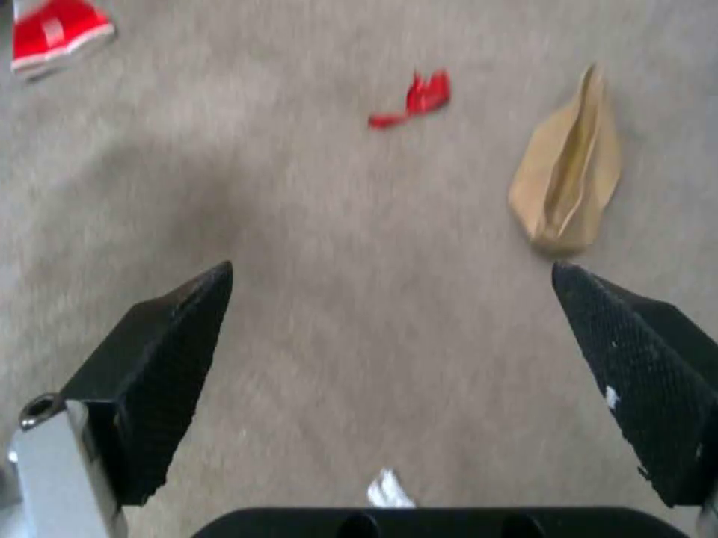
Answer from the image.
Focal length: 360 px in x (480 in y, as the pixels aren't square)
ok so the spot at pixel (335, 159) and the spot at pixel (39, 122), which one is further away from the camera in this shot the spot at pixel (39, 122)
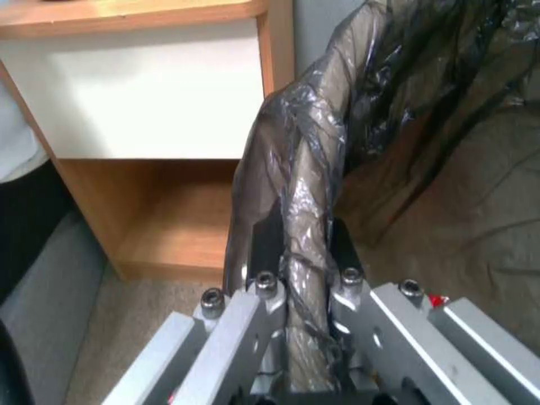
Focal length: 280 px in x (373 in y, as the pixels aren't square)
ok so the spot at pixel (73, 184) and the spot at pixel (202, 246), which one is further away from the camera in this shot the spot at pixel (202, 246)
